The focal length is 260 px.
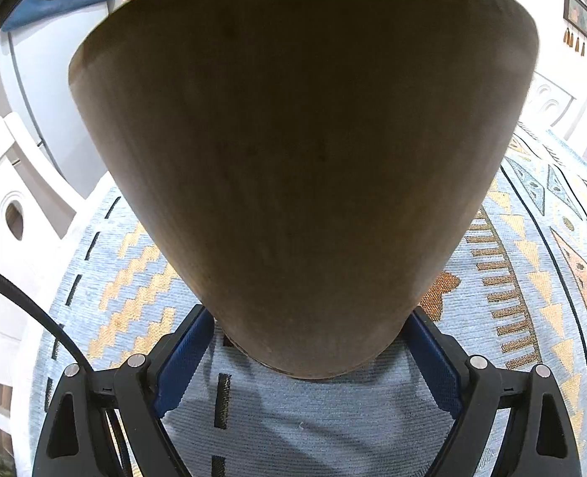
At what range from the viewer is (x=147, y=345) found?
0.402 feet

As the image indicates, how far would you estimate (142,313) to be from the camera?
13.5 centimetres

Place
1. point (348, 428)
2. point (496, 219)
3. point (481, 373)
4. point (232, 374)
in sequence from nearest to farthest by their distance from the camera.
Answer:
point (481, 373)
point (348, 428)
point (232, 374)
point (496, 219)

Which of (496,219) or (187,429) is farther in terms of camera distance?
(496,219)

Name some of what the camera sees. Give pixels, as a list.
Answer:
- framed pictures (577, 8)

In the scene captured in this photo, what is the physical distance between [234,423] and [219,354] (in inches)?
1.49

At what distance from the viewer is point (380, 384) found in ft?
0.344

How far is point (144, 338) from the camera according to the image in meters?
0.125

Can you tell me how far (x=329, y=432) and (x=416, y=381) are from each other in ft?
0.163

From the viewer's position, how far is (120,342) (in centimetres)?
12.2

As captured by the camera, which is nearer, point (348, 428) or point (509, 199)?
point (348, 428)

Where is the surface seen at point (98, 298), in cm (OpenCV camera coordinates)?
(-14.0, 4.2, 14.0)

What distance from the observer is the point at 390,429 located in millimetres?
89

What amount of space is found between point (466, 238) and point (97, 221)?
1.011 feet

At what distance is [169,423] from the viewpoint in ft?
0.312

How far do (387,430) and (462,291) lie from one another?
9.2 centimetres

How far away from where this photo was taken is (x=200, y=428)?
0.095m

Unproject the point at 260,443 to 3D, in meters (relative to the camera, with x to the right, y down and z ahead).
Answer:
(-0.017, 0.096, 0.091)
